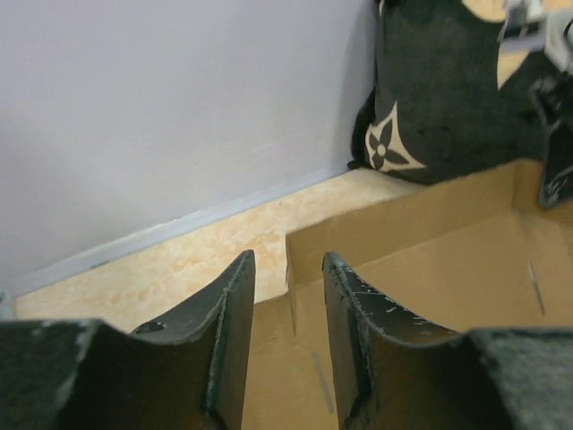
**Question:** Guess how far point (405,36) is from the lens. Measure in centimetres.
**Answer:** 49.8

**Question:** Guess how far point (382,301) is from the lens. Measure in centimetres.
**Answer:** 9.3

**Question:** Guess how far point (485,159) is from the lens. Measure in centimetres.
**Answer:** 50.2

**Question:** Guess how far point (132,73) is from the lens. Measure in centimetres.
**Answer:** 43.2

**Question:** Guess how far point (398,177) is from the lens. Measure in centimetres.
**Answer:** 64.2

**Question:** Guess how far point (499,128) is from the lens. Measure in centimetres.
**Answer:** 47.0

